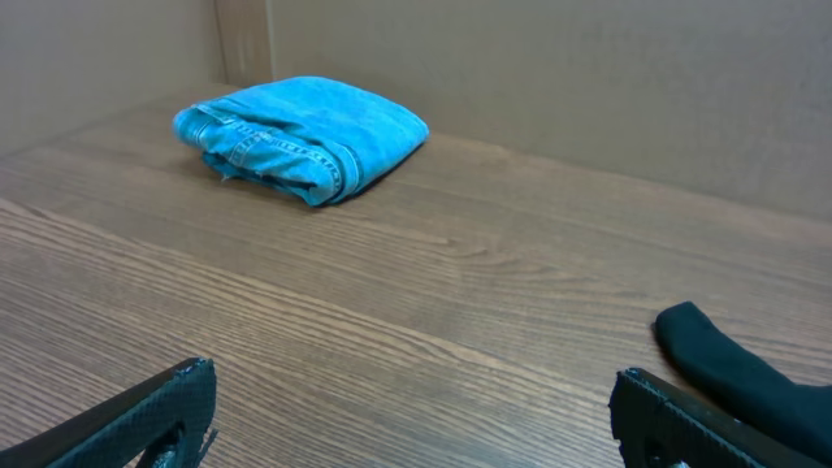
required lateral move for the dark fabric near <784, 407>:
right
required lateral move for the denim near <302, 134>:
left
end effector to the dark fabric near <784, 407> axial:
12.6 centimeters
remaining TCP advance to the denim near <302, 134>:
35.8 centimeters
